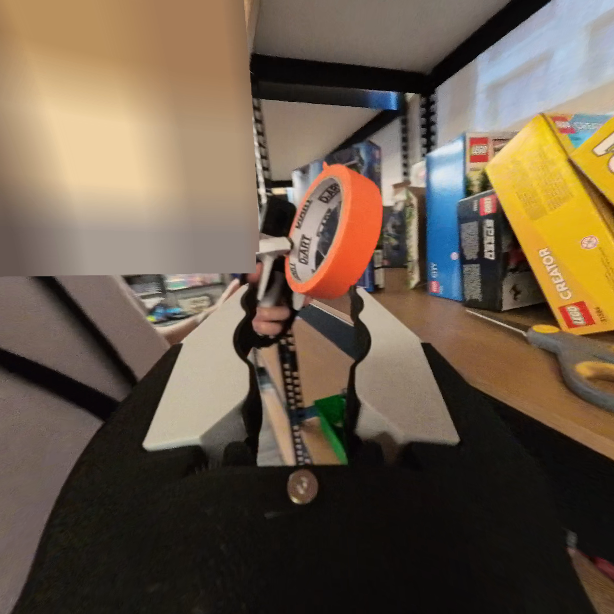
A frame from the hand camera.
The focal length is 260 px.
- the surface at column 152, row 531 distance to camera: 4.4cm
- farther item, the surface at column 411, row 421 vs the surface at column 605, row 6: the surface at column 605, row 6
- dist the surface at column 601, row 73 to the surface at column 582, row 464: 81.7cm
- camera range to the surface at column 601, row 73: 52.1cm
